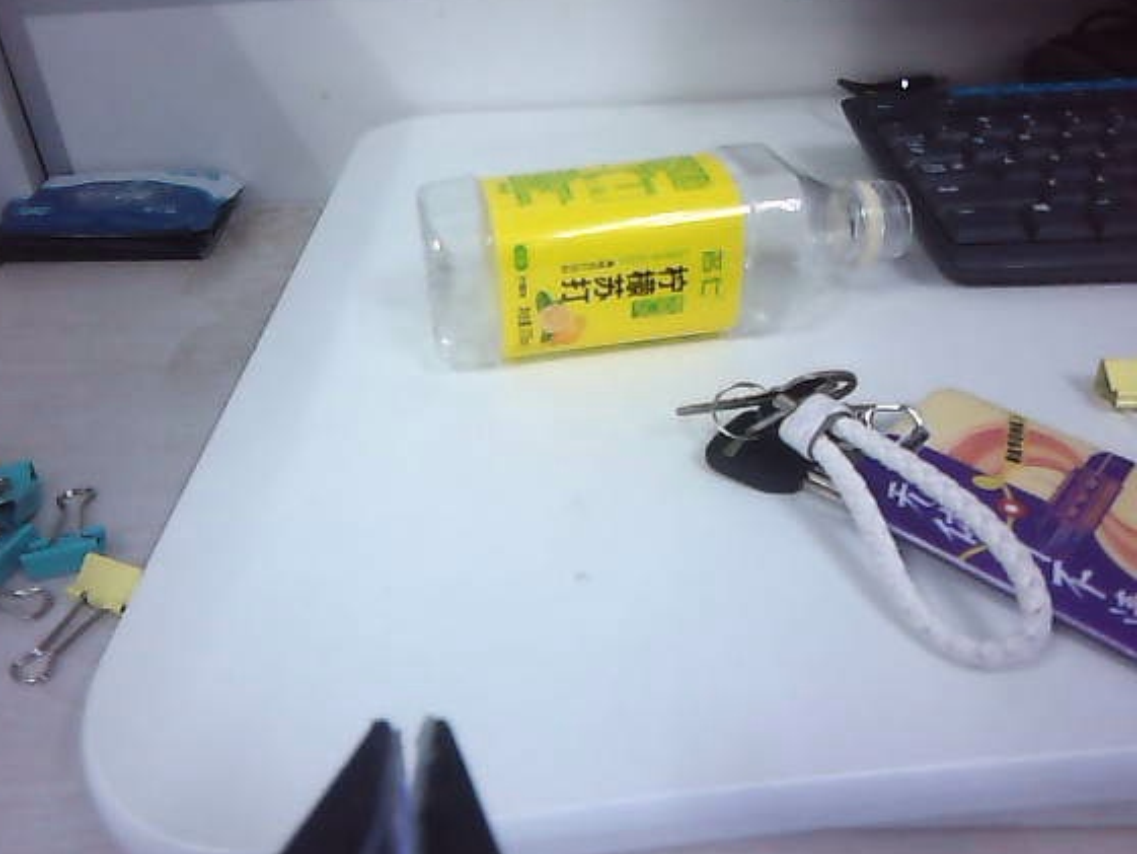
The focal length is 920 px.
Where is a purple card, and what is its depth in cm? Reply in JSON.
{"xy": [1036, 518], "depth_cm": 23.8}
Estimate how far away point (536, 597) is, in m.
0.238
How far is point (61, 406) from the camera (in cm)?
42.8
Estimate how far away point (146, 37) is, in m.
0.568
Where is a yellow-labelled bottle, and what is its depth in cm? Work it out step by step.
Location: (623, 254)
Edges: (427, 278), (910, 218)
Size in pixels = √((910 − 427)² + (278 − 218)²) = 487 px
Actual size ≈ 17.5 cm
Depth = focal length × actual size / size in pixels = 920 × 17.5 / 487 = 33.1 cm
